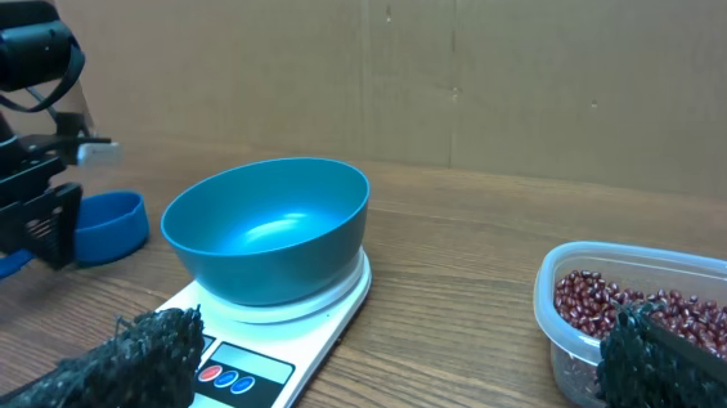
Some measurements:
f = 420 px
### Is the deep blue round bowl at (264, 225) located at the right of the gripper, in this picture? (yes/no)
no

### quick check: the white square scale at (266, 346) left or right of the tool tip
left

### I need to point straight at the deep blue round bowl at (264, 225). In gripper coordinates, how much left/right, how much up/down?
left by 5.8 inches; down by 5.8 inches

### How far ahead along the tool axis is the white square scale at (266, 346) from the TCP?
6.1 inches

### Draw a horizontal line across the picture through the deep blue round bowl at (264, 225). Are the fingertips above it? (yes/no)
no

